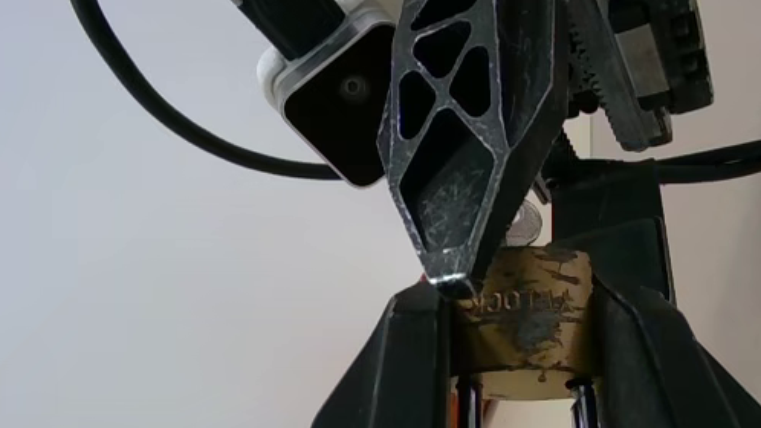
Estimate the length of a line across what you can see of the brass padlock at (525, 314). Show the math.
Real span: about 2.4 cm
Edge pixels: (525, 248), (525, 399)
Span in pixels = 399 - 248 = 151 px
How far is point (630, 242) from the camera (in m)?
0.141
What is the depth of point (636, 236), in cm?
14.1
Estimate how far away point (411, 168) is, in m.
0.087
